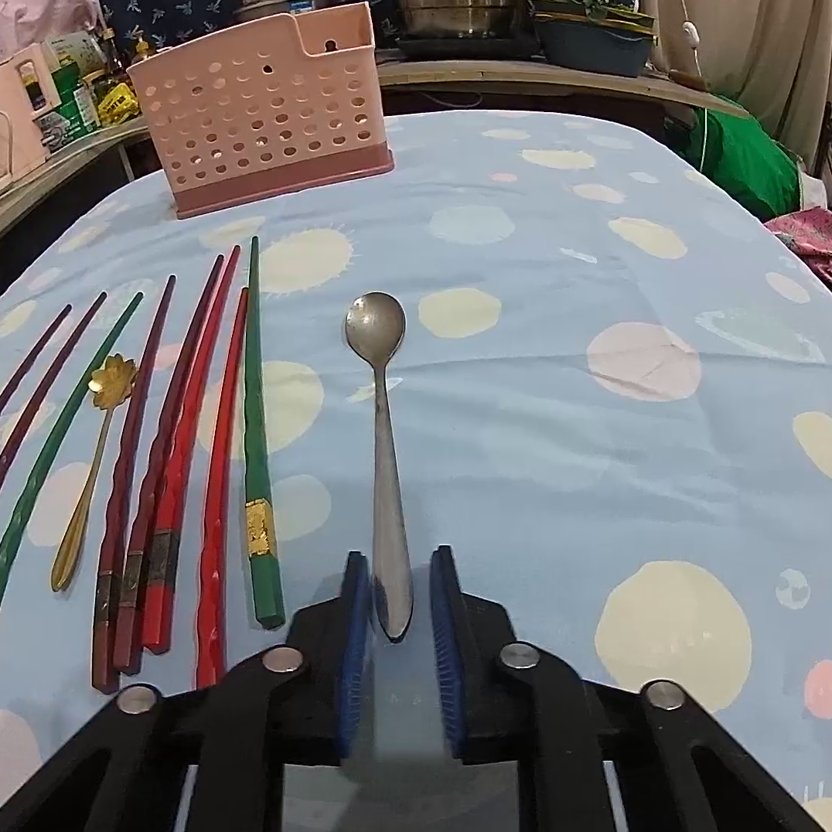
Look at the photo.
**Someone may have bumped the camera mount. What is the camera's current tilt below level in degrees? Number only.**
48

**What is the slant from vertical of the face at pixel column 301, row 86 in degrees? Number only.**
1

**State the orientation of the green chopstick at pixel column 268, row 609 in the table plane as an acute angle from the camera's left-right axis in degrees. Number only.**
79

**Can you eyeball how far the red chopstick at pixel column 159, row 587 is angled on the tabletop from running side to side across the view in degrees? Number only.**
89

